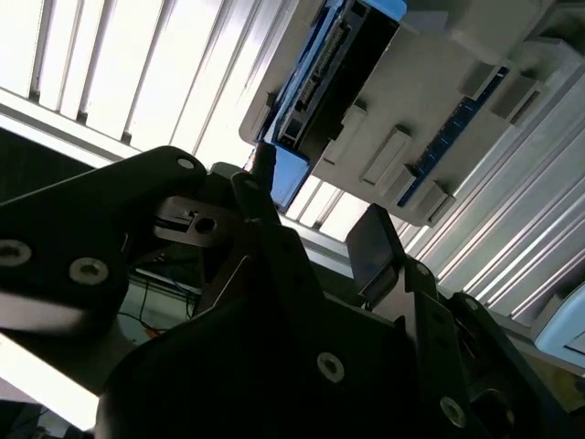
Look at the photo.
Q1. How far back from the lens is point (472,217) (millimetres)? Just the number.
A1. 367

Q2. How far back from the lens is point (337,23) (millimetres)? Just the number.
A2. 147

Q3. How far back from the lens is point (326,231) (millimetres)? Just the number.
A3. 376

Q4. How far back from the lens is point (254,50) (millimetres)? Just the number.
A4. 288

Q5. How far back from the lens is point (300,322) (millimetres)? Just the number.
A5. 73

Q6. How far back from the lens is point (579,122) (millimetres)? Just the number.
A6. 317

